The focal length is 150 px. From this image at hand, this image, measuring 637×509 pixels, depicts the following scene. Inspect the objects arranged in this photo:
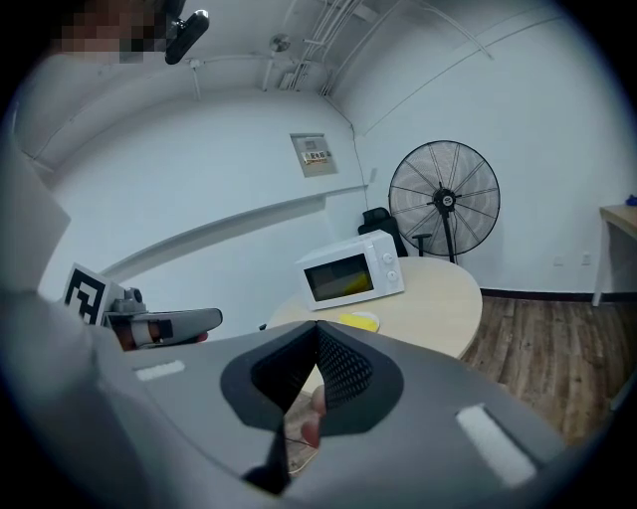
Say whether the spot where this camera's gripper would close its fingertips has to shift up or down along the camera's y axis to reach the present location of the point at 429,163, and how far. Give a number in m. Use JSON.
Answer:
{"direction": "up", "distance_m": 0.620}

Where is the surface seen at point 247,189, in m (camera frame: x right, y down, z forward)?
(-0.647, -0.545, 1.231)

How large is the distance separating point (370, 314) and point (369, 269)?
0.174 meters

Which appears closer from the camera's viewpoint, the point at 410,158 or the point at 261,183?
the point at 410,158

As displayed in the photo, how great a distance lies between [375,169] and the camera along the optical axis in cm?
167.0

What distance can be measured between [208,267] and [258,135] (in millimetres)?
1399

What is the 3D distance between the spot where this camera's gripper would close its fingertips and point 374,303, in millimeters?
561

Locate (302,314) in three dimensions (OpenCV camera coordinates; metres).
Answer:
(-0.084, 0.321, 0.705)

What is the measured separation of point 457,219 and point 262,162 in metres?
1.703

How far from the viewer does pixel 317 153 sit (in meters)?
1.564

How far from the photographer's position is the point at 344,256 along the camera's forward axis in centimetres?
60.2

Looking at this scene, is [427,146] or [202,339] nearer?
[202,339]

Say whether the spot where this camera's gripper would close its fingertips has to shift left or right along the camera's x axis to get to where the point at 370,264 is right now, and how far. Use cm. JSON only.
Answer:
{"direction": "right", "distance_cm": 20.9}

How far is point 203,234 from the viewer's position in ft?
3.926

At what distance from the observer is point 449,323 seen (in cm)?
32.0

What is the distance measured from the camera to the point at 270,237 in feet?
4.764

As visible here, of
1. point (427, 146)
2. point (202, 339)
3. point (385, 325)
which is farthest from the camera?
point (427, 146)

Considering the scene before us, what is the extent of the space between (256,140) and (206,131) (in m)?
0.527

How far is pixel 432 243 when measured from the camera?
99.9 cm

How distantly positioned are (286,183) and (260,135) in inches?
23.94

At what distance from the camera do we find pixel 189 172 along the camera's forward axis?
1010mm

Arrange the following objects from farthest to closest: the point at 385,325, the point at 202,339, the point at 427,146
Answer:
the point at 427,146, the point at 385,325, the point at 202,339

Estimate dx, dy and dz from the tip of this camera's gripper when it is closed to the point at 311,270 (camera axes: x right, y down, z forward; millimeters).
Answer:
(-28, 40, 543)

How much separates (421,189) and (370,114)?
1.336m

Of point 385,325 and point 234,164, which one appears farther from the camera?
point 234,164

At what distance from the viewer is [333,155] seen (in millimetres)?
1642

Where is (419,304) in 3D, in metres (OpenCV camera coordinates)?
(0.356, 0.196, 0.459)
